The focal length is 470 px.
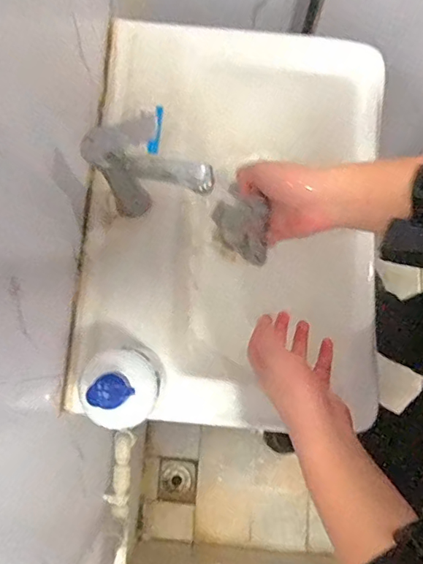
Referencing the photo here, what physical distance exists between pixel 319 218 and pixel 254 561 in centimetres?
111.3

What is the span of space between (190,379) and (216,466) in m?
0.886

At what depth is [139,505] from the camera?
1.265 m

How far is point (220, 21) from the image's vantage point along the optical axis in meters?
0.679

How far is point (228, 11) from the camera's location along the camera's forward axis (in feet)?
2.178

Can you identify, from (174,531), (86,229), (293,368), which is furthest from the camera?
(174,531)

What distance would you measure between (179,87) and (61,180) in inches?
9.50

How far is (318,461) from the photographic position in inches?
15.24

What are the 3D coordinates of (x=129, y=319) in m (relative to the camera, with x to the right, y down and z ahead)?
(-0.098, 0.045, 0.563)

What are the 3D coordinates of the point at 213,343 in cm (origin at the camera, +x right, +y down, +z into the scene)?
(0.3, 8.1, 63.0)

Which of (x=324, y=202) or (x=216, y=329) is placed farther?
(x=216, y=329)

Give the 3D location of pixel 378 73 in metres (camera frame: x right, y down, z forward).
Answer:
(0.219, -0.274, 0.616)

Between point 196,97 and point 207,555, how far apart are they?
1138 mm

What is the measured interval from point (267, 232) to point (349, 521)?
30.3 cm

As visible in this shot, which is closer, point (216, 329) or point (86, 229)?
point (86, 229)

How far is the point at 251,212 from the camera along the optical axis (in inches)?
20.74

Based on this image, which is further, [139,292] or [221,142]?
[221,142]

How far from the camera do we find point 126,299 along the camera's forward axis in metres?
0.566

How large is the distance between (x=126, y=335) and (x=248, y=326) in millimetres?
177

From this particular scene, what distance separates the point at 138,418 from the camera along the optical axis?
0.440m

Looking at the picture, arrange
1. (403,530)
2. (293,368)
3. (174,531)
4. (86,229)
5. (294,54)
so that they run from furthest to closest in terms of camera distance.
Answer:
(174,531) > (294,54) > (86,229) > (293,368) > (403,530)

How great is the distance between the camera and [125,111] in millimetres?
594

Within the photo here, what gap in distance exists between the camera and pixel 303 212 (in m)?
0.473
